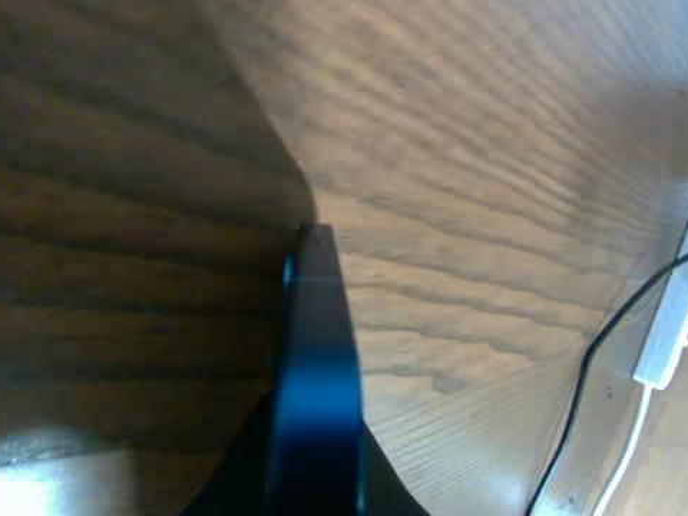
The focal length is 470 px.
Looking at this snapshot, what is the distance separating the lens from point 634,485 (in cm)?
82.8

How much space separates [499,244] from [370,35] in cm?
10.4

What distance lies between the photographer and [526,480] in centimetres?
31.9

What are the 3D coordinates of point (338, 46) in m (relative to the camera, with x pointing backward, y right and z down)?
(-0.099, -0.001, -0.045)

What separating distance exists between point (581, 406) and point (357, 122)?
343 millimetres

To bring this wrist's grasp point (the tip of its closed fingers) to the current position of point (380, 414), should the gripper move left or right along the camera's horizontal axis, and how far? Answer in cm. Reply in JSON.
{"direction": "right", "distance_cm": 2.0}

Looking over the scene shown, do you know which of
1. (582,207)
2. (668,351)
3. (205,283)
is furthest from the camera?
(668,351)

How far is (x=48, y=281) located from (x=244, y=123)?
44mm

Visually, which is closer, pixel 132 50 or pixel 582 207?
pixel 132 50

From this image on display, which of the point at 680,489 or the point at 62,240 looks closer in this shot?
the point at 62,240

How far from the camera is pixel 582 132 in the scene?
0.688ft

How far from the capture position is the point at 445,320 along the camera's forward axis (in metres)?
0.168

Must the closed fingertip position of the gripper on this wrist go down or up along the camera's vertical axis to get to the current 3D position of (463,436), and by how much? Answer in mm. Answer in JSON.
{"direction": "down", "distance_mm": 47}

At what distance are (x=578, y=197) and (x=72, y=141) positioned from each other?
22.2 centimetres

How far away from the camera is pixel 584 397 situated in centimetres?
36.6

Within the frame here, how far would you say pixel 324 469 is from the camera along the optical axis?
6.5cm

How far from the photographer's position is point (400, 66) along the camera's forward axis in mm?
115

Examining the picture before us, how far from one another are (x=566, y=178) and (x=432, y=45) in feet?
0.394

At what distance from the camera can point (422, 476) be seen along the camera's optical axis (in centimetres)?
19.6

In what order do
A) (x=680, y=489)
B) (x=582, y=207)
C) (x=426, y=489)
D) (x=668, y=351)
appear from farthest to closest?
(x=680, y=489), (x=668, y=351), (x=582, y=207), (x=426, y=489)

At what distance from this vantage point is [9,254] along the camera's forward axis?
65 mm

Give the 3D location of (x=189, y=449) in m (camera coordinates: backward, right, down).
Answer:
(-0.101, -0.034, 0.043)

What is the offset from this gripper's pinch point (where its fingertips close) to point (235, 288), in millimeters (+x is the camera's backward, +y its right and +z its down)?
(-3, -15, -27)

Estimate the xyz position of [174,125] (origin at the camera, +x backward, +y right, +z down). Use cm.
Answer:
(-7.8, -2.9, -2.3)

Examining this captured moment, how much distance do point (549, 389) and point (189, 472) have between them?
248 millimetres

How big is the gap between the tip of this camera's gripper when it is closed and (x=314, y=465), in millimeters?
30

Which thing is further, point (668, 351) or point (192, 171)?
point (668, 351)
